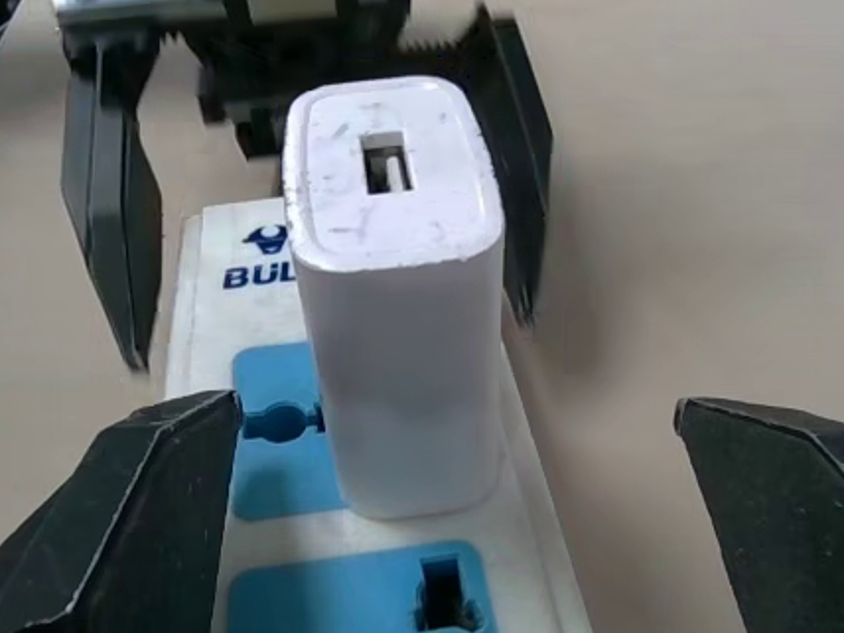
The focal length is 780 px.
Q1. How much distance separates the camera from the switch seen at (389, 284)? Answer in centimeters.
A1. 8.7 centimeters.

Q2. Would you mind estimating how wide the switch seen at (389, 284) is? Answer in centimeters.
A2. 2.3 centimeters.

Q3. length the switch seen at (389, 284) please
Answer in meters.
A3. 0.061 meters.

